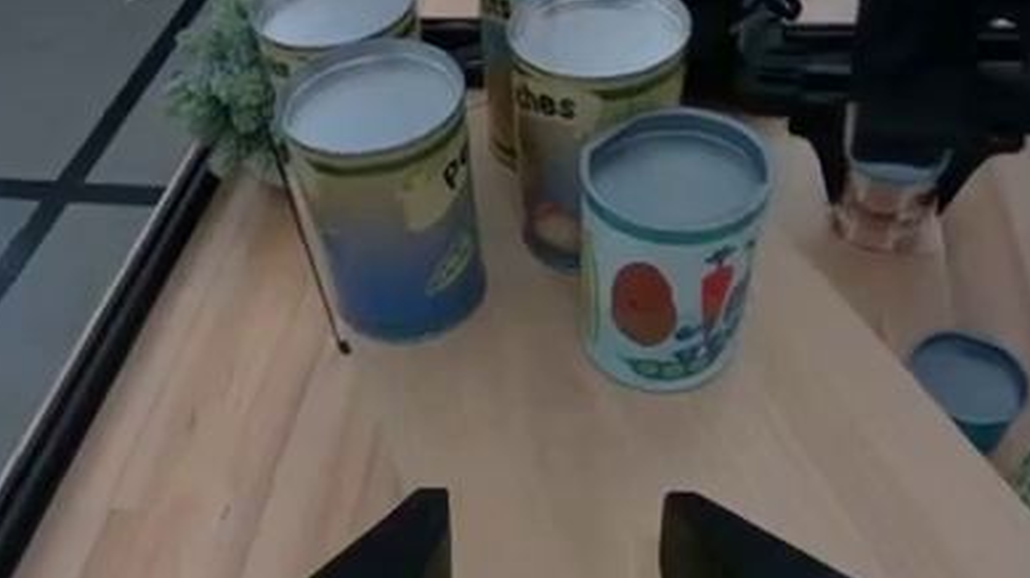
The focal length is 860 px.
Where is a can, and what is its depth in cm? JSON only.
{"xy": [372, 99], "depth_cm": 30.1}
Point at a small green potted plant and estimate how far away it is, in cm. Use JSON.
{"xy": [219, 99], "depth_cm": 56.3}
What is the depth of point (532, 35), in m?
0.318
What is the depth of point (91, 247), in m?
2.033
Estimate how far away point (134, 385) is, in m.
0.558
